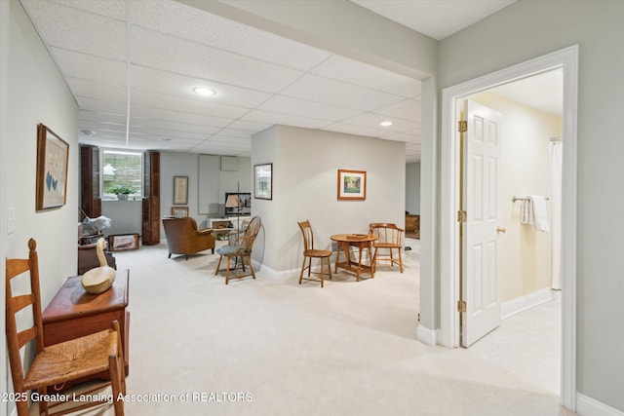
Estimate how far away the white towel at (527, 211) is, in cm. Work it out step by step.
Edge pixels: (525, 198), (527, 224)
Actual span ≈ 29.9 cm
Span in the image = √((527 - 525)² + (224 - 198)²) = 26 px
Focal length ≈ 300 px
Distance = focal length · actual span / span in the image = 300 · 29.9 / 26 = 345.0 cm
